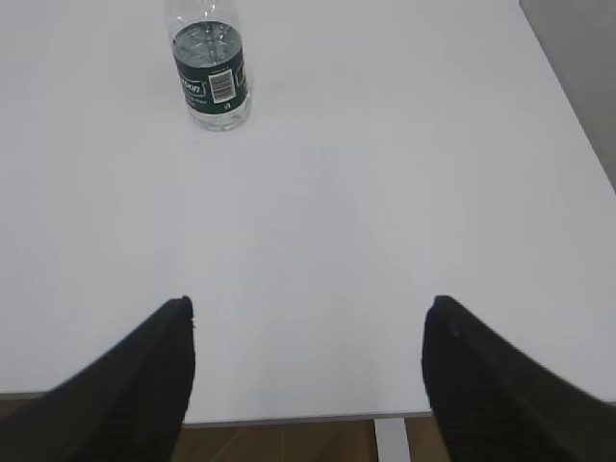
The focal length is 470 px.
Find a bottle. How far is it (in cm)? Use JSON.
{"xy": [210, 72], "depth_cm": 39.2}
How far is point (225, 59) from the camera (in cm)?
39.0
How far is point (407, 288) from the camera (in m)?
0.362
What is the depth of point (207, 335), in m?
0.340
